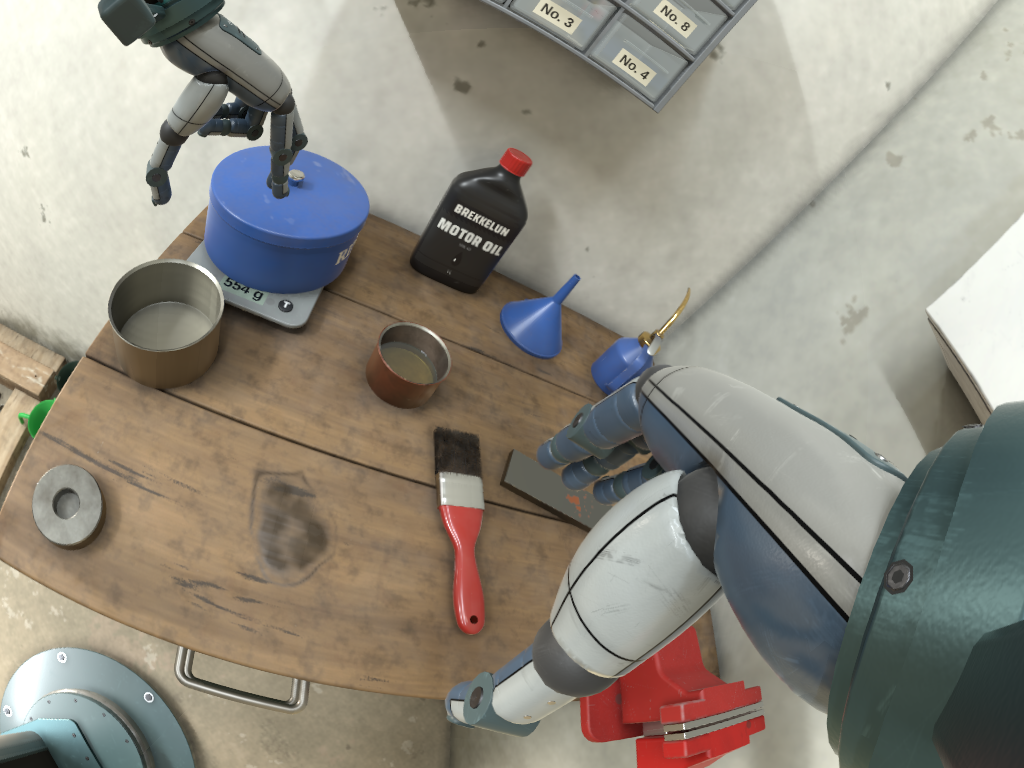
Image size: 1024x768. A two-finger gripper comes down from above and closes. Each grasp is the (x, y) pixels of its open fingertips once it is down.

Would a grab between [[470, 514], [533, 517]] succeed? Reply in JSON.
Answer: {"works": false, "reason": "finger_hits_object"}

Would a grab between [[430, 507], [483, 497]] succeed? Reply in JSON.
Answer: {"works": true}

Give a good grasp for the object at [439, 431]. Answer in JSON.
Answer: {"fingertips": [[429, 522], [486, 530]]}

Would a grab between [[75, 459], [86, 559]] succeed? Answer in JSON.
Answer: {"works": true}

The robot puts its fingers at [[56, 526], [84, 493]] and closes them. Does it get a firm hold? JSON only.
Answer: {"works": false, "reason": "too_narrow"}

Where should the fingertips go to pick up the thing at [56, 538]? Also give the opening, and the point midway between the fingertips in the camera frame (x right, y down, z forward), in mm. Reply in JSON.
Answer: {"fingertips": [[37, 545], [104, 475]], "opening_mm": 90, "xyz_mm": [-358, 102, 232]}

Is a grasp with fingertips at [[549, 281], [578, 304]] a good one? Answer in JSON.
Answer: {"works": true}

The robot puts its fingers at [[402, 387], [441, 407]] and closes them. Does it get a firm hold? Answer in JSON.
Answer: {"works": false, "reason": "slips"}

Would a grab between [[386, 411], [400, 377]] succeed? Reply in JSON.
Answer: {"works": true}

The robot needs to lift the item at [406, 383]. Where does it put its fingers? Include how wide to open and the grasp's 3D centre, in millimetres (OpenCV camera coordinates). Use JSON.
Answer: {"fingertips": [[361, 365], [431, 406]], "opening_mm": 89, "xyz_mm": [-126, 2, 482]}

